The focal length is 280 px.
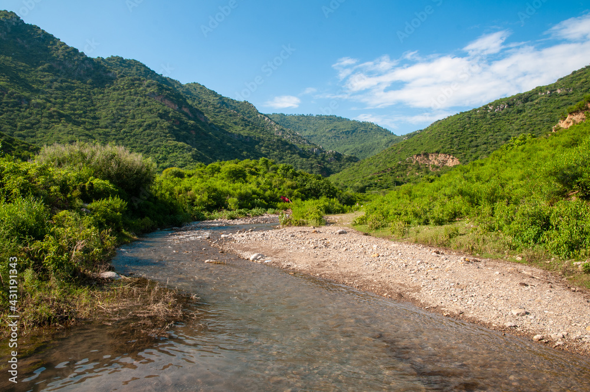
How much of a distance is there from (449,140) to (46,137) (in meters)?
82.3

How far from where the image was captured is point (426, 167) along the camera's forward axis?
68.1 metres

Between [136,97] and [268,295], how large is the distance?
86.5 metres

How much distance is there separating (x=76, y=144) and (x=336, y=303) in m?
24.1

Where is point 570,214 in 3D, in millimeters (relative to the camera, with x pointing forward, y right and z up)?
(9078, 8779, -593)

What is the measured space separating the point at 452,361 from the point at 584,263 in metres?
5.87

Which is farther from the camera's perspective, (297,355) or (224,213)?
(224,213)

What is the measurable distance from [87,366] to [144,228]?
17240 mm

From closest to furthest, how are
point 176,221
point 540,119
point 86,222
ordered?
point 86,222 → point 176,221 → point 540,119

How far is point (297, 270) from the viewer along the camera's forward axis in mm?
10906

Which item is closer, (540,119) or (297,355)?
(297,355)

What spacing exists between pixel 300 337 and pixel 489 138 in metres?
70.1

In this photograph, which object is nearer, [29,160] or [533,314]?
[533,314]

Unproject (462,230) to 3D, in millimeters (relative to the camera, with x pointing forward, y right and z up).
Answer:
(12633, 7451, -1532)

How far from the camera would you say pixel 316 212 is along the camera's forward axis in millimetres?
25031

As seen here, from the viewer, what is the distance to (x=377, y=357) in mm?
5129

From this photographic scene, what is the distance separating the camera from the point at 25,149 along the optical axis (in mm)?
35500

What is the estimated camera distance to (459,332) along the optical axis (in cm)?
603

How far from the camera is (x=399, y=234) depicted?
1470cm

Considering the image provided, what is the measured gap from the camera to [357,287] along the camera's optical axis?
900cm

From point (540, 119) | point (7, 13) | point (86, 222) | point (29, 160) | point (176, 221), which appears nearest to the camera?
point (86, 222)

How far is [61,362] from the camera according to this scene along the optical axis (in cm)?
457

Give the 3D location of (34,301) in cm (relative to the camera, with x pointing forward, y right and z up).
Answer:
(556, -509, -206)
